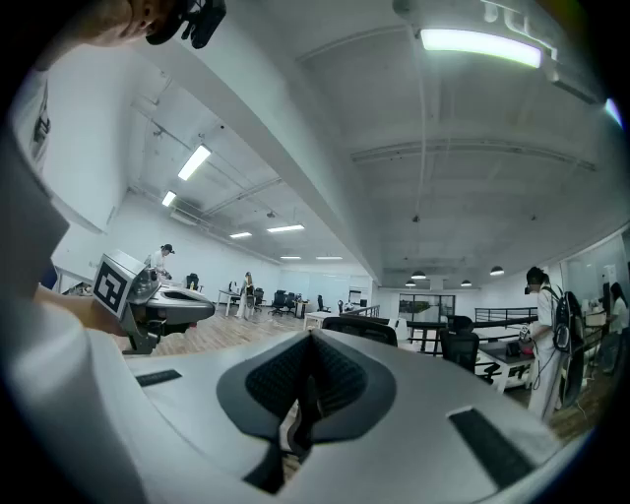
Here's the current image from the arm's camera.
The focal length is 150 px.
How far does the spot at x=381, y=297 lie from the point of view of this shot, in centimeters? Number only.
648.5
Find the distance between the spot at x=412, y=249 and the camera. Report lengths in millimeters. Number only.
5002
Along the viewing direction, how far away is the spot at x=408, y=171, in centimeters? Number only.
218.1
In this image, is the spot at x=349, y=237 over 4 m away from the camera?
No
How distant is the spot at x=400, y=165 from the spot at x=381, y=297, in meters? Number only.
5.945
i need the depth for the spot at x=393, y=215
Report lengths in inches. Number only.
136.9
